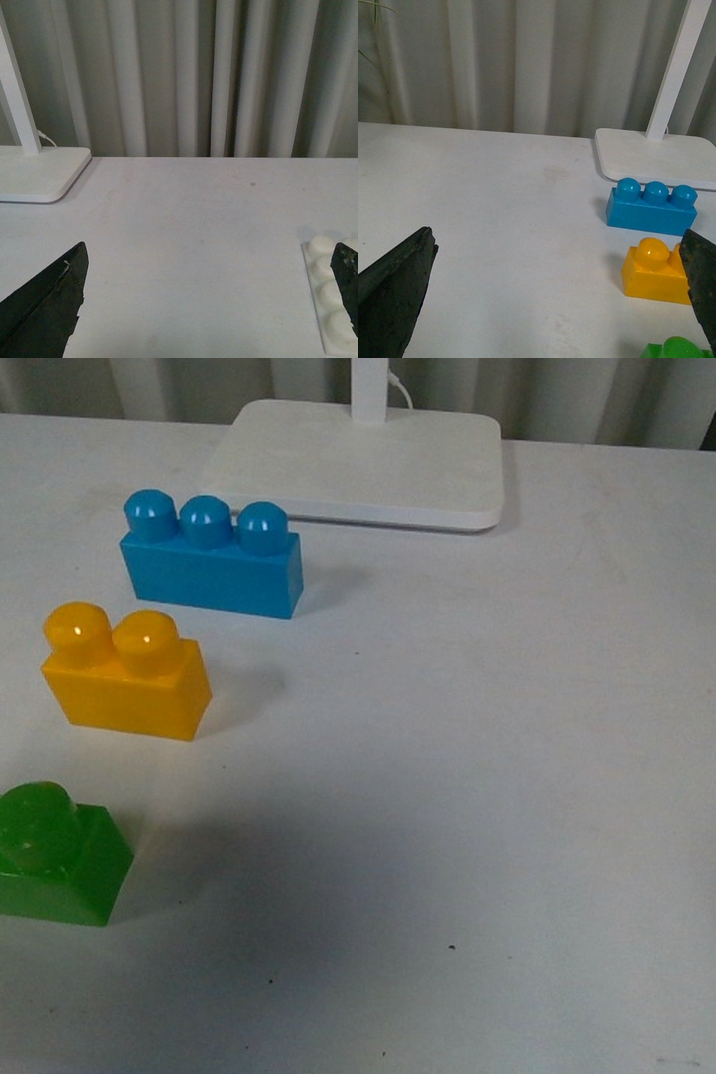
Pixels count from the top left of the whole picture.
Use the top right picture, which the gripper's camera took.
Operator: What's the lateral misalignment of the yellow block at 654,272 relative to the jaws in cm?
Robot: right by 10.3 cm
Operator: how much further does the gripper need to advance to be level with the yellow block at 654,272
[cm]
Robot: 10.8 cm
